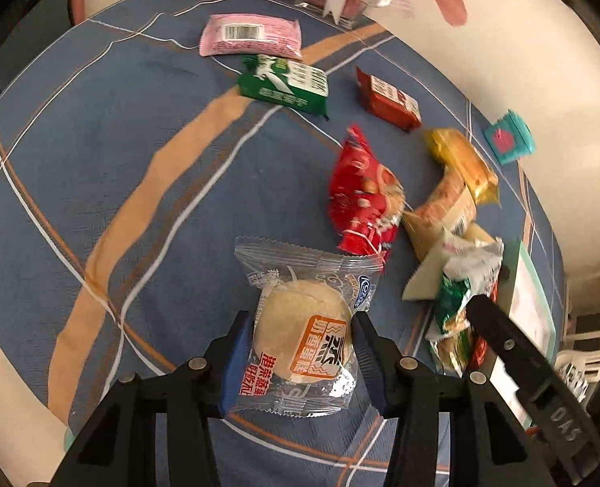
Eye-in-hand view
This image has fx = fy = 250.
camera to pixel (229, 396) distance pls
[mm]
It's about 64 millimeters away.

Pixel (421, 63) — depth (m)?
Estimated at 0.327 meters.

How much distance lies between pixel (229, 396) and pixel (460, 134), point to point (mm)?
Best guess: 317 millimeters.

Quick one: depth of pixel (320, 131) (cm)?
It's 20.1 centimeters away.

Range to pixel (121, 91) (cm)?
15.4 centimeters.

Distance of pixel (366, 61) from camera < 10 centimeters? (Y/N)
N

